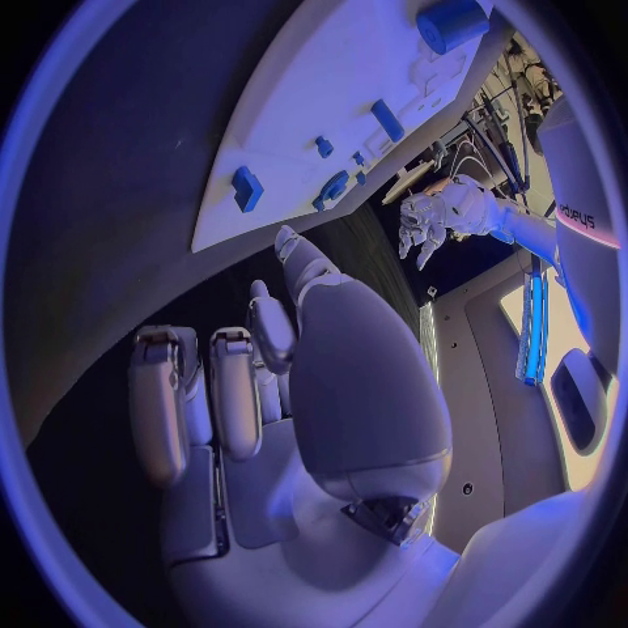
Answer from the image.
Question: How far away does pixel [192, 181] sit from the point where this was shot?
[a] 3.1 cm [b] 5.7 cm [c] 10.5 cm [d] 19.5 cm
Answer: c

Question: How far away does pixel [240, 226] sit from the point where this was shot?
[a] 20.8 cm [b] 14.7 cm [c] 10.4 cm
Answer: a

Question: How far away does pixel [195, 212] sit from the point where this was shot?
[a] 6.2 cm [b] 13.6 cm
Answer: b

Question: How far away does pixel [438, 308] sit from the point where this was shot?
[a] 180.2 cm [b] 260.3 cm [c] 376.0 cm
Answer: b

Question: How far away does pixel [213, 162] sit from the point where this was shot?
[a] 15.5 cm [b] 7.2 cm [c] 10.6 cm
Answer: c

Question: How far away does pixel [221, 131] sit from the point where this was shot?
[a] 35.1 cm [b] 69.6 cm [c] 17.7 cm [d] 8.9 cm
Answer: d

